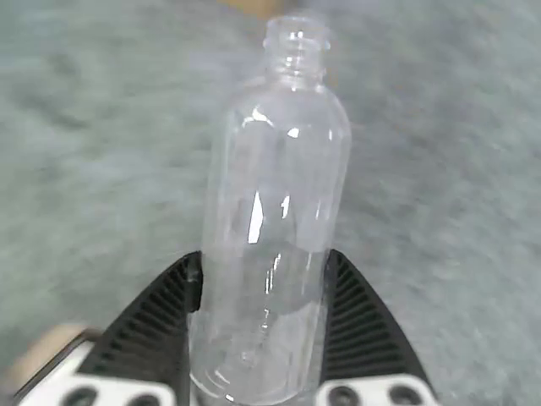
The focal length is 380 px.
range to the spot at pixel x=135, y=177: 225 millimetres.
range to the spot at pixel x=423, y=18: 231 millimetres.
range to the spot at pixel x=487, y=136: 249 millimetres.
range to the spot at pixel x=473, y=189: 254 millimetres.
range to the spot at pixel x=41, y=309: 230 millimetres.
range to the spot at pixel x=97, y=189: 223 millimetres.
